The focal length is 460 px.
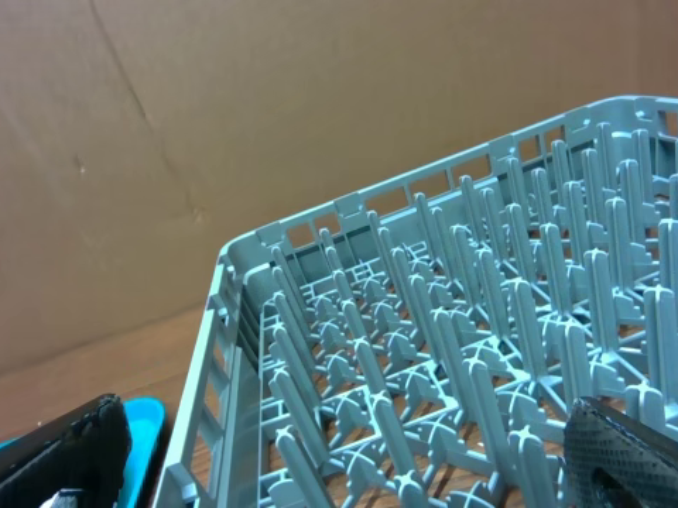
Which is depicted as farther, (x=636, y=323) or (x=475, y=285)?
(x=475, y=285)

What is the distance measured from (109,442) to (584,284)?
1.244ft

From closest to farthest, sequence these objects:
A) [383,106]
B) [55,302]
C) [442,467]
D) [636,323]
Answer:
[442,467]
[636,323]
[383,106]
[55,302]

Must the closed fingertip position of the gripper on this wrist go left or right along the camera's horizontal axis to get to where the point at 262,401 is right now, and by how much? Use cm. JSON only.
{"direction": "left", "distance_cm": 6.7}

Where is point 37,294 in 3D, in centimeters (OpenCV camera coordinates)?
(-40.5, 5.4, 61.6)

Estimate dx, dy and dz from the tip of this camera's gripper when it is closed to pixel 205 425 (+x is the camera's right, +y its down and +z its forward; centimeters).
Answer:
(-8.3, 7.1, 18.8)

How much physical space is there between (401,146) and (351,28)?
15.3cm

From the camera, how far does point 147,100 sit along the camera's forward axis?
0.535 metres

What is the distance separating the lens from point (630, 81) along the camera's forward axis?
59.1 centimetres

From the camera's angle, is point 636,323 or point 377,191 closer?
point 636,323

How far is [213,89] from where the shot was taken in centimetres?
53.8

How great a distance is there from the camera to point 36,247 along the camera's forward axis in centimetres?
59.1

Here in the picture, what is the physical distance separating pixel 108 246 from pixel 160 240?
0.067m

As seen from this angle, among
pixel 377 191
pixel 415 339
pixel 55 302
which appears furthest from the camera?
pixel 55 302

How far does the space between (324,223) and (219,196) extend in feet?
0.464

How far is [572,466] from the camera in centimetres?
9.2

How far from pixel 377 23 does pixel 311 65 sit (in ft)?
0.298

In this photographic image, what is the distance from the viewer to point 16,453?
0.068 metres

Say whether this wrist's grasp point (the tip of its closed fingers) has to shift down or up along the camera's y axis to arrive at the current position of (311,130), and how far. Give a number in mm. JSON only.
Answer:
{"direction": "up", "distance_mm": 188}

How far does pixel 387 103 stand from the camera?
1.862 feet

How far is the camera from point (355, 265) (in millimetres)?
544

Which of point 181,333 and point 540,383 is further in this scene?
point 181,333

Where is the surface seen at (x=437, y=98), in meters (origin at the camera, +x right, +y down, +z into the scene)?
(0.123, -0.196, 0.571)

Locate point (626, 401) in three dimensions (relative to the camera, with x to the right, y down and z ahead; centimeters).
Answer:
(16.7, 8.6, 26.2)

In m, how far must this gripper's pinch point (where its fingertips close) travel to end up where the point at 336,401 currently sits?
0.275

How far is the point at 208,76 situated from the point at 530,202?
39.1 centimetres

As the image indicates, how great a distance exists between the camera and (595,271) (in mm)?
298
